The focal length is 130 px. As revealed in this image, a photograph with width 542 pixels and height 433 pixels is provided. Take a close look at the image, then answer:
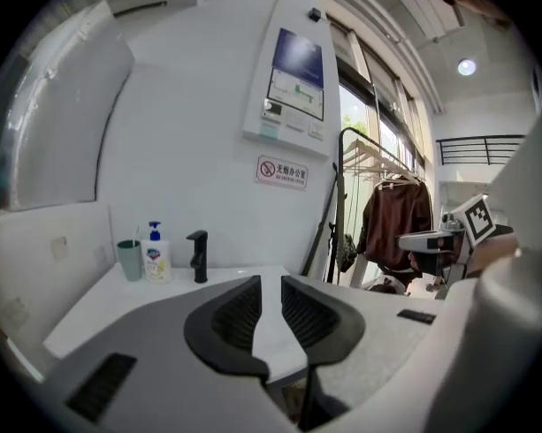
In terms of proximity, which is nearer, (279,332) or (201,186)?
(279,332)

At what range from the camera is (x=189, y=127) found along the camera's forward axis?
409 millimetres

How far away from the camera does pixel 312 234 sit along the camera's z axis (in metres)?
0.673

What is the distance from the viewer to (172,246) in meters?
0.449

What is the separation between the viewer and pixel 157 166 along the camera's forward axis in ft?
1.282

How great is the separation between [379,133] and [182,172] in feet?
6.377

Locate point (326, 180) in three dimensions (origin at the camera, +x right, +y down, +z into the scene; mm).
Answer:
(290, -186, 650)

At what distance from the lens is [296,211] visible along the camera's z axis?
624 millimetres

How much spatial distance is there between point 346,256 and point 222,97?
0.923m

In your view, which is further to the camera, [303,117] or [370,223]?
[370,223]

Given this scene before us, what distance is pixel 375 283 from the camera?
103.2 cm

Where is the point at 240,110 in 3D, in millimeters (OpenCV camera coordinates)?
(-128, -447, 465)

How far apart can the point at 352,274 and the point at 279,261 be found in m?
1.401

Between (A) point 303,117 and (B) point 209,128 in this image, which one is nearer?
(B) point 209,128

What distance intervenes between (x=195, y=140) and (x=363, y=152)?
0.856 m

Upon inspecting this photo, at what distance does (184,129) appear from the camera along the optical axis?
403 mm

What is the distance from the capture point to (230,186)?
1.655ft

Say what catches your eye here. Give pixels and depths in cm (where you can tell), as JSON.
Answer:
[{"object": "rack", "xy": [340, 178], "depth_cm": 58.5}, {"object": "poster", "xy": [294, 78]}, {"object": "brown jacket", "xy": [396, 223]}, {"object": "no-smoking sign", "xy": [281, 171], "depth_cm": 57.2}]
